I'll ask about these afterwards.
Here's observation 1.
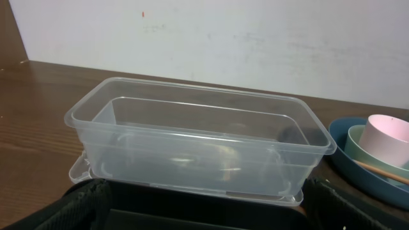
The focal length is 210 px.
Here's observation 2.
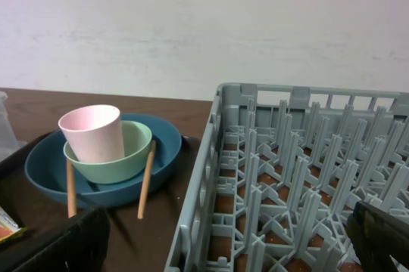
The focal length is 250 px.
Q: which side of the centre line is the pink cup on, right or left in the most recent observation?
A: Left.
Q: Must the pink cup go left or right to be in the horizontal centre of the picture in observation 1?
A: Left.
